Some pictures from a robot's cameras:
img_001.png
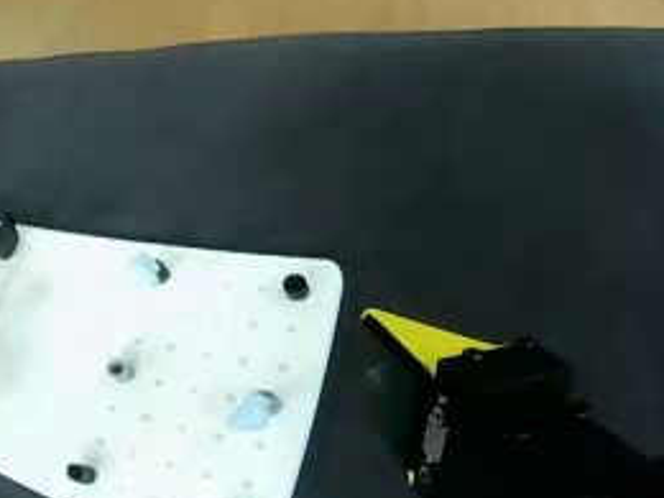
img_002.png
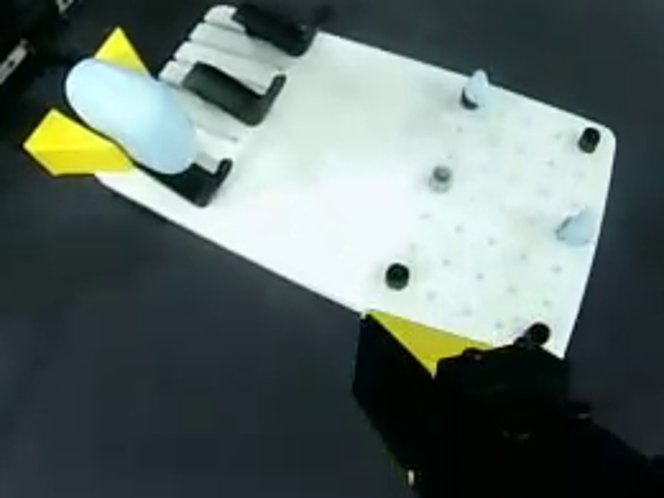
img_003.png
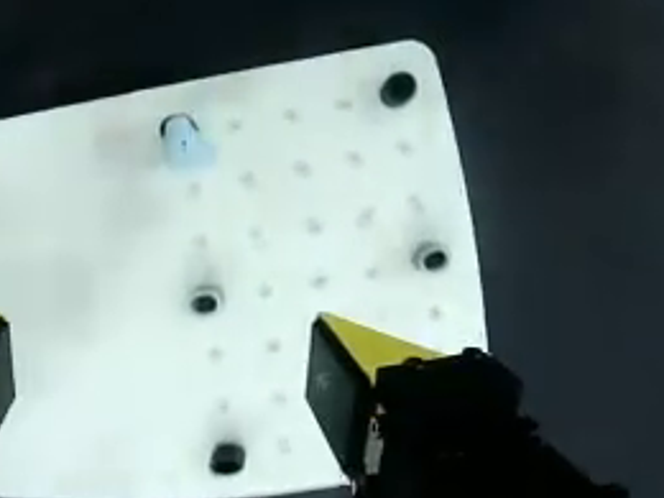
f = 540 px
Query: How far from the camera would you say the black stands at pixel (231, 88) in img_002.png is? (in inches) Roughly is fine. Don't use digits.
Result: Twelve inches
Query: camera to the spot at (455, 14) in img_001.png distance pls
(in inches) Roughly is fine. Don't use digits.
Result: Fifty-six inches
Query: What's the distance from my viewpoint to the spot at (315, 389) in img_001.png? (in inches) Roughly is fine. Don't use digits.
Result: Ten inches
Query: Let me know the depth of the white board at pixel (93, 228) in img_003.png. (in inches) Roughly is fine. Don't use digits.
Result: Seven inches
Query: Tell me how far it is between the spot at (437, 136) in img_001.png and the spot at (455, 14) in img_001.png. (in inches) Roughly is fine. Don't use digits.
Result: Fifty inches
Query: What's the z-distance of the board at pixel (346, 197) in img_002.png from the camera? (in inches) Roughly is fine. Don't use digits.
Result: Twelve inches
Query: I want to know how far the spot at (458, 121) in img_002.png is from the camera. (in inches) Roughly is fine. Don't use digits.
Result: Twelve inches
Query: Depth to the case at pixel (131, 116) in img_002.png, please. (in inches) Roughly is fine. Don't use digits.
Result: Seven inches
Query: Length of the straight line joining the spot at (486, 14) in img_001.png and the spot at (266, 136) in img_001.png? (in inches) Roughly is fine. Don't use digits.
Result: Fifty-one inches
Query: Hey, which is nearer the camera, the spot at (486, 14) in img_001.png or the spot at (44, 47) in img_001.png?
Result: The spot at (486, 14) in img_001.png
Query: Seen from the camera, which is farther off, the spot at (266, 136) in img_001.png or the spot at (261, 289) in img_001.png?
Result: The spot at (266, 136) in img_001.png
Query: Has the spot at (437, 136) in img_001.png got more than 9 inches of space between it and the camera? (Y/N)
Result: Y
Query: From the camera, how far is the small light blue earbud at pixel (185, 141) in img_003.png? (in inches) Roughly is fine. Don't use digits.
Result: Seven inches
